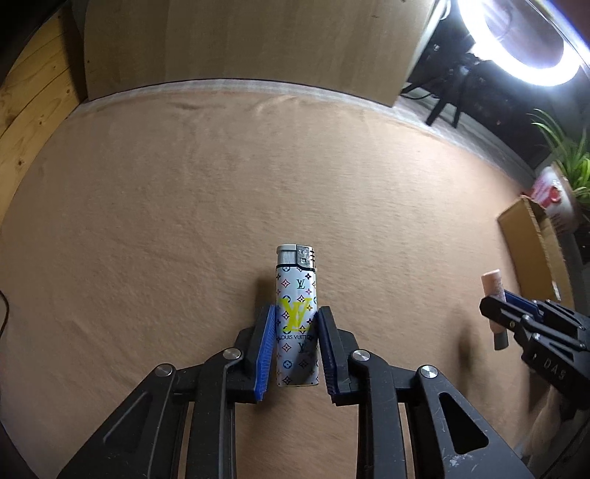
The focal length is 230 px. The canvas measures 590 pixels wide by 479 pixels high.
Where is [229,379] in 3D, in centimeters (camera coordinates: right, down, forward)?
(-2.3, 4.4, 6.7)

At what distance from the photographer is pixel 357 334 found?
14.3 cm

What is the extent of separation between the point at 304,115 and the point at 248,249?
0.18 meters

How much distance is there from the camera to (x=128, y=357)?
10.5 centimetres

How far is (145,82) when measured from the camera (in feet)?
0.74

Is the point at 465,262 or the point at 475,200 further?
the point at 475,200

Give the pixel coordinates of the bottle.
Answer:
(492, 284)

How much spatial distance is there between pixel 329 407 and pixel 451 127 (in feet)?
1.86

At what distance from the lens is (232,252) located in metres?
0.15

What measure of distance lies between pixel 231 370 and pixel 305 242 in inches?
4.33

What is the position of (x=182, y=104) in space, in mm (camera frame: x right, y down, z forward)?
(-140, -180, 213)

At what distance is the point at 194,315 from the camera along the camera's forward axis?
0.420 feet

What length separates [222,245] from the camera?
0.15m

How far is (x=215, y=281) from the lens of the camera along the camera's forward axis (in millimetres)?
140

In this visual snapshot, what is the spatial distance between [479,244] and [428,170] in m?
0.11

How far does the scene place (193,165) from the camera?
0.575 feet

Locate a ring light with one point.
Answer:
[527,44]

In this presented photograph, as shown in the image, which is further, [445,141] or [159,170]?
[445,141]

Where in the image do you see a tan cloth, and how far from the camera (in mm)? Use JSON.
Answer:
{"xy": [184, 221], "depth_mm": 152}

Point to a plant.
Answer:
(568, 162)

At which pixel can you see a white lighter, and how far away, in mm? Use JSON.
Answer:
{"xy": [297, 273], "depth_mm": 123}

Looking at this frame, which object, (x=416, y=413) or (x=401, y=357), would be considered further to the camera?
(x=401, y=357)

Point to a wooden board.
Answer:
(240, 44)
